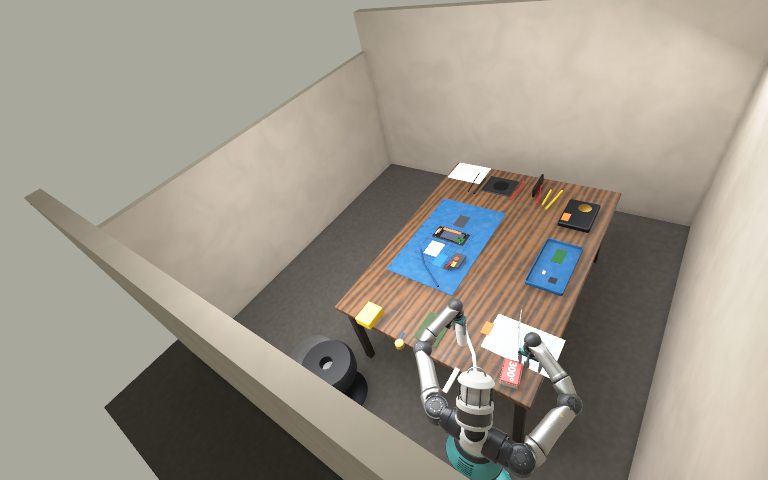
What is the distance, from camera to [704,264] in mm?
2202

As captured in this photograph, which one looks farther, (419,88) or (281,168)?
(419,88)

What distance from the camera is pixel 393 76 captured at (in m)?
4.25

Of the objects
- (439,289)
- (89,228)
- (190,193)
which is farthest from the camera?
(190,193)

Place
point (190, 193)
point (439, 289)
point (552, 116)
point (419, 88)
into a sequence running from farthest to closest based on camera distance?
point (419, 88)
point (552, 116)
point (190, 193)
point (439, 289)

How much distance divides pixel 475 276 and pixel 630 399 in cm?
131.9

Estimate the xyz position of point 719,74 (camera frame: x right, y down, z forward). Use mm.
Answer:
(2348, -1158, 2625)

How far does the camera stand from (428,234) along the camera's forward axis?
117.73 inches

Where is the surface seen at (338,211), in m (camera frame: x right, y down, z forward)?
(-0.564, -0.353, 4.649)

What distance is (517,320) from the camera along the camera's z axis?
230.7cm

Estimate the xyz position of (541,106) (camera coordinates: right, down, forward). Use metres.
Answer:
(1.470, -1.246, 3.501)

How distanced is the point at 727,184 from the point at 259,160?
3561mm

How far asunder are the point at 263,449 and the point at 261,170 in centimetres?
238.1

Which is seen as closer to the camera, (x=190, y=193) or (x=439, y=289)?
(x=439, y=289)

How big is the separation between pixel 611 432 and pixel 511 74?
9.766 ft

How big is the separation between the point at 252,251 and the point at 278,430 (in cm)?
169.2

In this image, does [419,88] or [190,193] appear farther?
[419,88]

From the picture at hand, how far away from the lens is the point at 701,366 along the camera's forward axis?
153.8 centimetres

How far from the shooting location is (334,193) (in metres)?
4.50

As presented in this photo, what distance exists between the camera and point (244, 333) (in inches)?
46.74

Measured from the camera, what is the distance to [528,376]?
2.05m

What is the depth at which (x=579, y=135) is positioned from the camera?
347.4cm

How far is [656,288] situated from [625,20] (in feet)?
6.82
